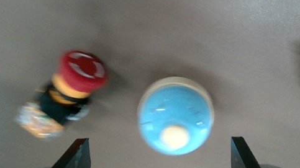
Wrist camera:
* **sideways alignment to the red-capped push button located at [69, 90]:** left 3 in
* **the red-capped push button located at [69, 90] height off gripper centerline, wrist view:** up 1 in
* **end effector approach distance the red-capped push button located at [69, 90]:** 1 in
